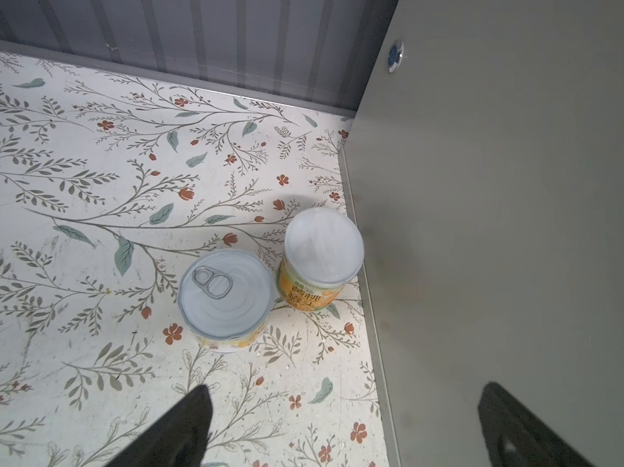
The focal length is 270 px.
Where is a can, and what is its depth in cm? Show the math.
Pixel: (227, 294)
Edge pixels: (181, 281), (267, 316)
Size in pixels = √((267 - 181)² + (316 - 281)²) = 93 px
Real size ≈ 7.4 cm
Depth = focal length × real size / size in pixels = 270 × 7.4 / 93 = 21.5 cm
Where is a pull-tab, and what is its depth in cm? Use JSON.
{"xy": [203, 276], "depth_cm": 22.9}
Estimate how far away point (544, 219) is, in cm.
13.8
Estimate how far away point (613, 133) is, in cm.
11.1
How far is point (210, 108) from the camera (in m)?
0.391
